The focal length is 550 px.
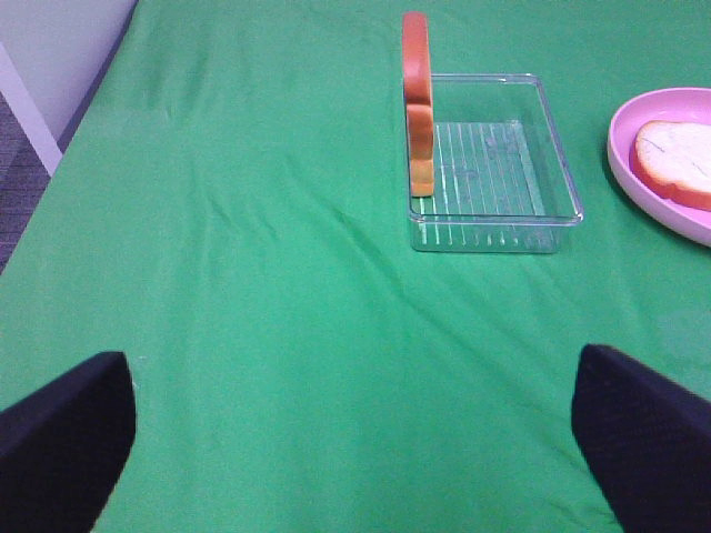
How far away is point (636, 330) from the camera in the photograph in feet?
1.343

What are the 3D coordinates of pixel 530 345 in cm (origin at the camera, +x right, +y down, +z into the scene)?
(12.9, 7.6, 40.1)

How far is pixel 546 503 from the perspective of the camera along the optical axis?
0.333 m

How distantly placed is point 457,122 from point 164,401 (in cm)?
38.1

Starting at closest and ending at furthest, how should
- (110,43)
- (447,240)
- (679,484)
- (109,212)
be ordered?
(679,484), (447,240), (109,212), (110,43)

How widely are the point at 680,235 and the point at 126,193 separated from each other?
484 millimetres

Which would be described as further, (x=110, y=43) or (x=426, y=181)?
(x=110, y=43)

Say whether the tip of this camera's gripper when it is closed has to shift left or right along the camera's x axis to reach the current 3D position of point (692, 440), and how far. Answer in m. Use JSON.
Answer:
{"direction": "right", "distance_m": 0.051}

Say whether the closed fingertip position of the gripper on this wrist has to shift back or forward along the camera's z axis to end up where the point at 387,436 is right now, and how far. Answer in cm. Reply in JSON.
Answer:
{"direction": "forward", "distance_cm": 23.7}

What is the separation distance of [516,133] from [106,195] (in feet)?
1.300

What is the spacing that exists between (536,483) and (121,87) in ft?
1.799

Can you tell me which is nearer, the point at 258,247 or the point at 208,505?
the point at 208,505

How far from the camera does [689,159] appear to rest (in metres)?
0.497

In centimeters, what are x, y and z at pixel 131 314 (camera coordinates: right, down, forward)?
(-16.7, 5.5, 41.6)

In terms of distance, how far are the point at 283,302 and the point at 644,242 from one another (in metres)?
0.304

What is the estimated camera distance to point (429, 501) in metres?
0.334

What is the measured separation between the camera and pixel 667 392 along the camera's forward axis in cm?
9.5

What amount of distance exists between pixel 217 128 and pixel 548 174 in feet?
1.066

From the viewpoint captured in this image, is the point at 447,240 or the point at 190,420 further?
the point at 447,240

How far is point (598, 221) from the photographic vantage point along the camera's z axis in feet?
1.572

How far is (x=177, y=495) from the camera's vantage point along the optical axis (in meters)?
0.336

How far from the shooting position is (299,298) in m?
0.426

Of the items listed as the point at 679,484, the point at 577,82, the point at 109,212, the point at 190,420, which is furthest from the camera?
the point at 577,82

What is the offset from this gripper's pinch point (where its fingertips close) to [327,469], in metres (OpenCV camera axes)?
(-0.016, 0.111, 0.225)

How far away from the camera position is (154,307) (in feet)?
1.381

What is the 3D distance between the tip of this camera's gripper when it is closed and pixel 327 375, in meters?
0.272

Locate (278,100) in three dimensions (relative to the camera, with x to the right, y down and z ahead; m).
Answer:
(-0.081, -0.152, 0.589)
